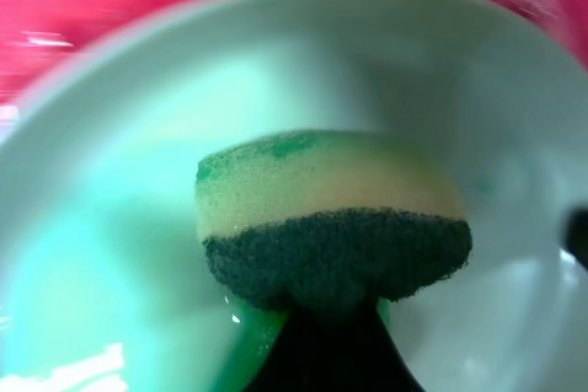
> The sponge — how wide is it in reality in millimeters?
39 mm.
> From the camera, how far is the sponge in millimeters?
83 mm.
